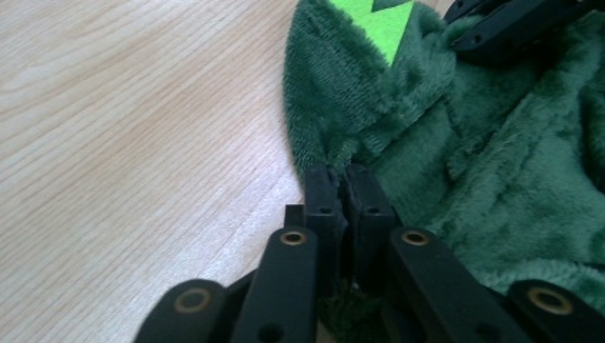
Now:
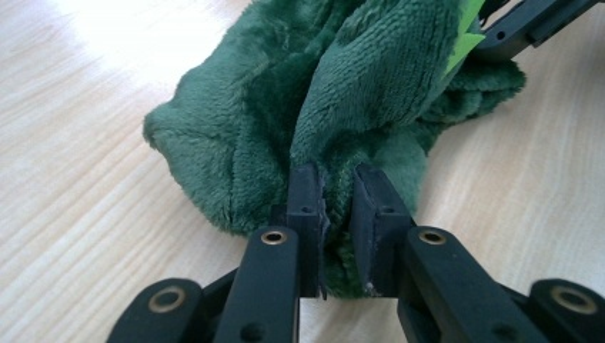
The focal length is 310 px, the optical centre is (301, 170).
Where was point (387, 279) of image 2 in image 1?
on the gripper
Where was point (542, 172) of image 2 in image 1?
out of view
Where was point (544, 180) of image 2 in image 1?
out of view
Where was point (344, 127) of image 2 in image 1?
moved
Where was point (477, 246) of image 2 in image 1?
out of view
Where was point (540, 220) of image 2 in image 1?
out of view
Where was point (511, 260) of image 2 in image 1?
out of view
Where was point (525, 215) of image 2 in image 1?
out of view
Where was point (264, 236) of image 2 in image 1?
on the gripper
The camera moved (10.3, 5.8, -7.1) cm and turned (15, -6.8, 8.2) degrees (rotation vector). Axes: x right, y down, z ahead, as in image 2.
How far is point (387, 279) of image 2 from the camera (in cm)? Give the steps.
Same point in image 1: it moves with the camera, so can't triangulate
Depth by eye ≈ 7.7 cm
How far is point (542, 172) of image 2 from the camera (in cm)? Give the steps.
Same point in image 1: out of view, so can't triangulate
Depth by eye ≈ 14.2 cm
